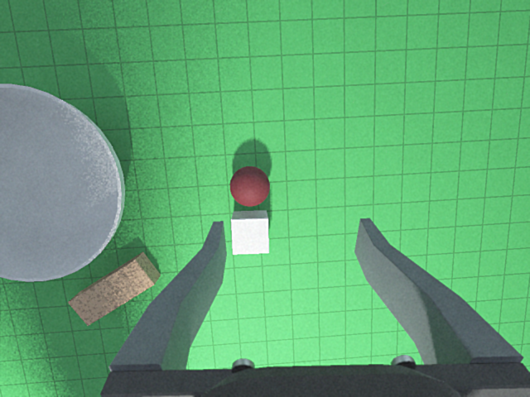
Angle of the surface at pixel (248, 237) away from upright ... 90 deg
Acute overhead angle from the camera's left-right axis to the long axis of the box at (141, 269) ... 32 deg
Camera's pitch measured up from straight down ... 11 deg
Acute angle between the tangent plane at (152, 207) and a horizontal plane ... 0 deg
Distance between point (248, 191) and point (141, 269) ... 5.8 inches
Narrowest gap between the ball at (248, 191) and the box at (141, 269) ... 5.0 inches
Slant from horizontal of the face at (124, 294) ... 0 deg
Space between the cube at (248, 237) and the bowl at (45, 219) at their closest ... 4.1 inches
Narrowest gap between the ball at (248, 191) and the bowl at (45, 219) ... 4.0 inches
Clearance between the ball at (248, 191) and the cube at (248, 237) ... 0.4 inches
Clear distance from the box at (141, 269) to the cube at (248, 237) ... 3.8 inches
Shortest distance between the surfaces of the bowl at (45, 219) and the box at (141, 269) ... 1.3 inches
